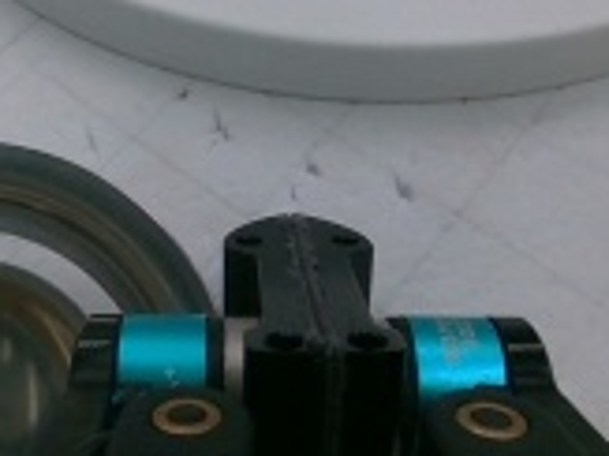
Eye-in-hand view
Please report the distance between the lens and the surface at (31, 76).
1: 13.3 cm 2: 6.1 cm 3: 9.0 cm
1
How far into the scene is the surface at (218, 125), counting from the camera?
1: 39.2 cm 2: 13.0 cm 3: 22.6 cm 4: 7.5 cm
2
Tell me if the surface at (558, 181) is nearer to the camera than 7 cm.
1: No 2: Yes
1
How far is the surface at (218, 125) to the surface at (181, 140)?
0.7 cm.
